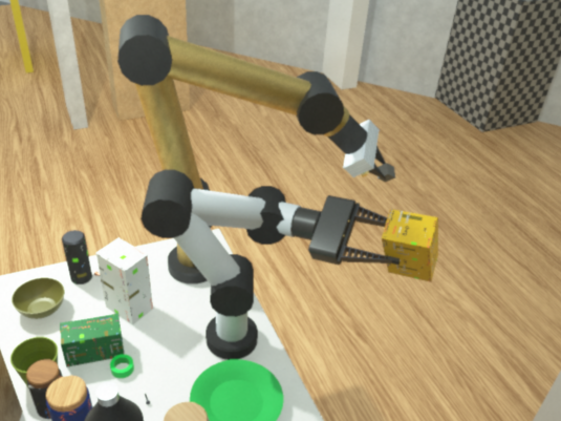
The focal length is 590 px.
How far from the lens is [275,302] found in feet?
7.425

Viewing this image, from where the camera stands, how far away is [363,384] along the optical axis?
198.2cm

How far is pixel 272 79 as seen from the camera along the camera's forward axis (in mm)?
1202

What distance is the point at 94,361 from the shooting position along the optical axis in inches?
48.25

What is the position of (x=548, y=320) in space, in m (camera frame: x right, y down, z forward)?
(1.026, 0.422, 2.278)

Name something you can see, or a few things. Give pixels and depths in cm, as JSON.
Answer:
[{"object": "box", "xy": [411, 244], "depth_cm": 105.8}, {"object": "bowl", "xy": [38, 297], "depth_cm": 135.6}, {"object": "can", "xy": [77, 256], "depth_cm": 135.0}]

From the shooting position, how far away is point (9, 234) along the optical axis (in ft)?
8.172

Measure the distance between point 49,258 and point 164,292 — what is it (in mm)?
1187

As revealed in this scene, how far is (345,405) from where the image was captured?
191.1cm

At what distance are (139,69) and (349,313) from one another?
142.3cm

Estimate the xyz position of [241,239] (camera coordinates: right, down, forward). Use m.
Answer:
(-0.169, 0.128, 2.555)

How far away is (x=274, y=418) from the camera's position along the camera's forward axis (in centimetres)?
112.6

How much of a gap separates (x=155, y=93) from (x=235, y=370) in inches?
23.02

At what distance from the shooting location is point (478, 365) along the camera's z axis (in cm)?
207.9

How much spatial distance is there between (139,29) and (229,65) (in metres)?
0.184
